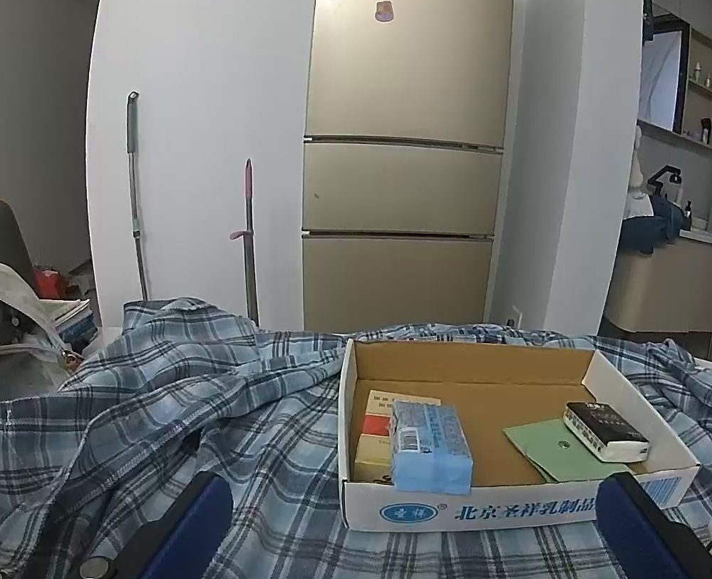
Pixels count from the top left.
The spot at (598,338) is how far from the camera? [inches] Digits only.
16.6
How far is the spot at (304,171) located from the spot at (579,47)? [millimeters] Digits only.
936
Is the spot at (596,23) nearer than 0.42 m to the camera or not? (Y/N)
N
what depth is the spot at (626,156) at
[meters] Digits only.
1.193
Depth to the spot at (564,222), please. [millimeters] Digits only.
1266
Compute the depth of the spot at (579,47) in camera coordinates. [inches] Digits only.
43.4
